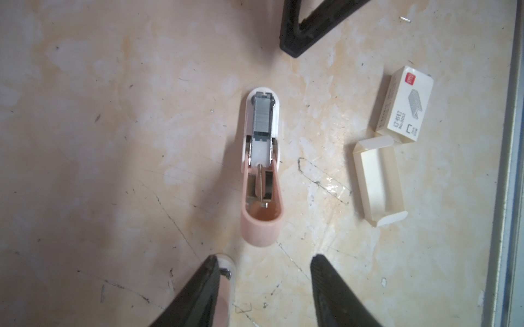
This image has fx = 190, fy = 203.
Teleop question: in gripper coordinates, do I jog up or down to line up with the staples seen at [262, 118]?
up
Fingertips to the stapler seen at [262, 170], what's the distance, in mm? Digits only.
60
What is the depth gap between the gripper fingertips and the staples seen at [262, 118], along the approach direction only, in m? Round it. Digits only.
0.08
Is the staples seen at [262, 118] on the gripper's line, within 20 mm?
no
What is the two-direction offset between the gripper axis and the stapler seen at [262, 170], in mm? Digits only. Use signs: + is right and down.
(-1, -22)
